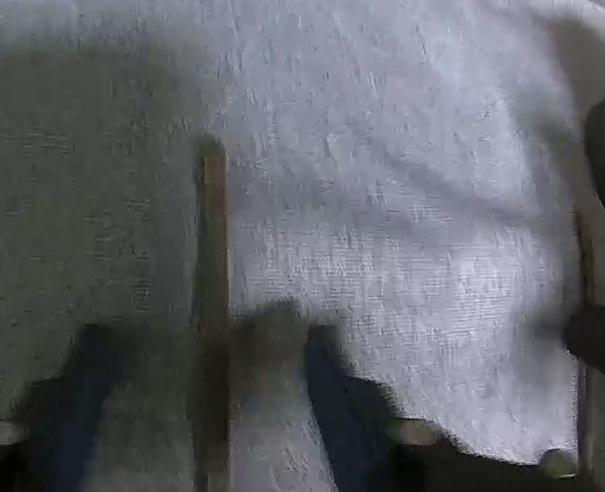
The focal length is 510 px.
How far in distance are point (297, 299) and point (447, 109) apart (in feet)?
0.309

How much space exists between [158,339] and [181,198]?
0.039 metres

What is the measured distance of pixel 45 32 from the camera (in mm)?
129

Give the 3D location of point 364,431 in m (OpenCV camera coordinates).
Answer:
(0.013, 0.034, 0.090)

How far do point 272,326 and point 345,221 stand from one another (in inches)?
1.53

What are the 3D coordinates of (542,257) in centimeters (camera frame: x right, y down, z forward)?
(9.5, 0.6, 18.3)

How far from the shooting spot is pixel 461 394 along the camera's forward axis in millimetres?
159

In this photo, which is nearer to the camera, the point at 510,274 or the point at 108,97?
the point at 108,97

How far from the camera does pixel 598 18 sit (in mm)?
257

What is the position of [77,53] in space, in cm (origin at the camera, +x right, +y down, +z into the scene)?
(-6.5, -5.8, 13.1)

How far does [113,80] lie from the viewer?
0.440 feet

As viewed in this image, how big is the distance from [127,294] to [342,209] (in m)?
0.068

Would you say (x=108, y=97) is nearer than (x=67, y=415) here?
No

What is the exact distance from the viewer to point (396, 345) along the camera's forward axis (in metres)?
0.153

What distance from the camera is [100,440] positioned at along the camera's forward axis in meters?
0.116

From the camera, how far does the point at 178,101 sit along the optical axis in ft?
0.461

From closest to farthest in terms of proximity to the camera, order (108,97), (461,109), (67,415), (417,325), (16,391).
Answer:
(67,415) < (16,391) < (108,97) < (417,325) < (461,109)

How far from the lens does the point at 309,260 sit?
14.6 centimetres

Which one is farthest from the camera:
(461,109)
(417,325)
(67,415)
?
(461,109)

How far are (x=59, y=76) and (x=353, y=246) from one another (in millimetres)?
101

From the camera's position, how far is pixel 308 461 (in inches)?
5.36

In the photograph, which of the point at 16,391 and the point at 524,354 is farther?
the point at 524,354

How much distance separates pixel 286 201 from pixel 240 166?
0.017 metres
